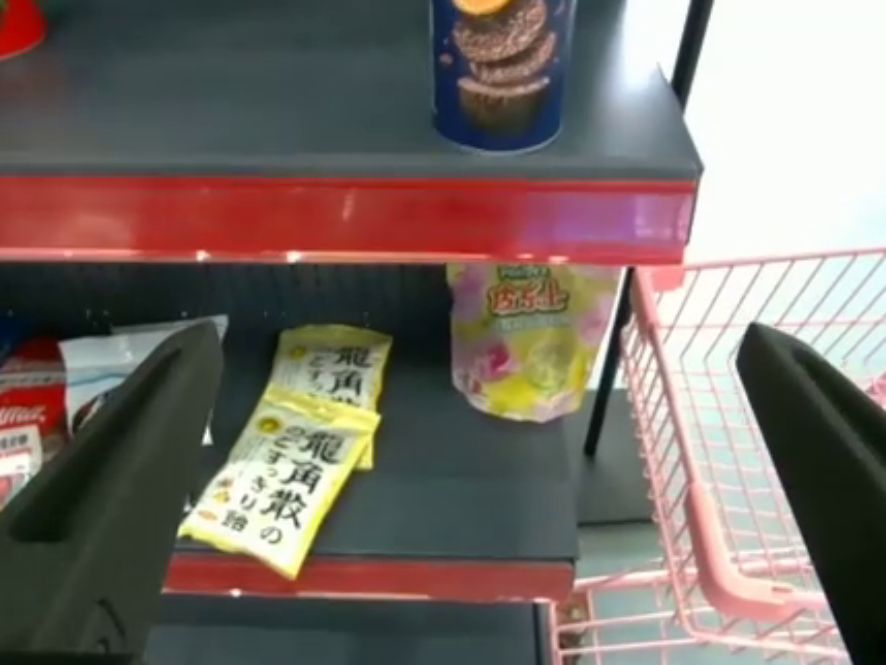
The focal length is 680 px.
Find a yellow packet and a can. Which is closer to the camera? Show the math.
Yellow packet: at (269, 494), depth ≈ 65.6 cm
Can: at (502, 36), depth ≈ 28.6 cm
Comparison: 28.6 < 65.6
Closer to the camera: can
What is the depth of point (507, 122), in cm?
31.4
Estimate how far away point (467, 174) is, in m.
0.32
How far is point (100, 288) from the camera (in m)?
0.80
